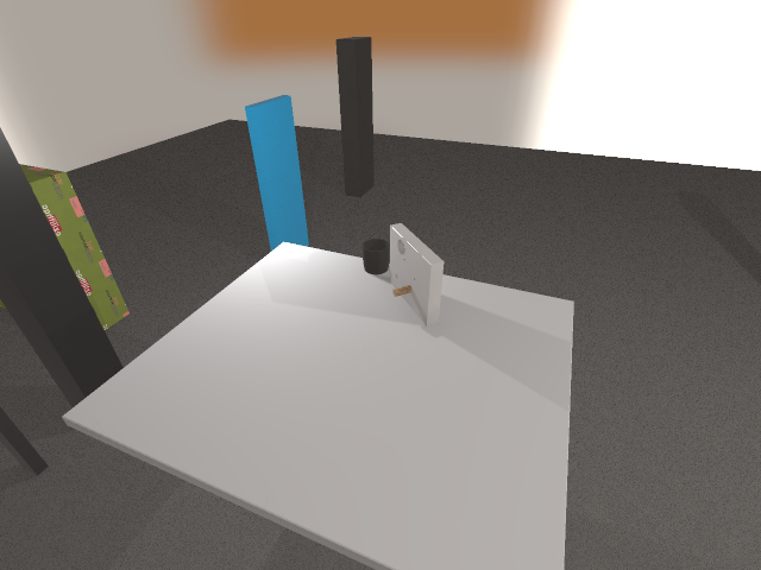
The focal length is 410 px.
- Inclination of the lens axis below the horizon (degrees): 34
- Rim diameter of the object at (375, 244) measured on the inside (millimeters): 72
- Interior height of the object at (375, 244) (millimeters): 78
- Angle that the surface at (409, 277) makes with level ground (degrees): 90
